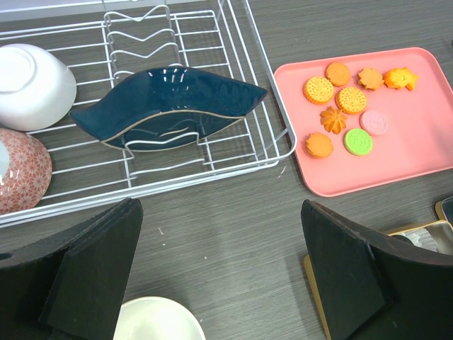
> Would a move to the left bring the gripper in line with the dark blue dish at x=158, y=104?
Yes.
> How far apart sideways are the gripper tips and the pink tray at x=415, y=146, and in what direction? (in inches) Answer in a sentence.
It's 12.0 inches to the right.
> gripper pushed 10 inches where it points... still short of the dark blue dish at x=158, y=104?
No.
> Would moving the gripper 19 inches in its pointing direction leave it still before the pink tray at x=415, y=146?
No.
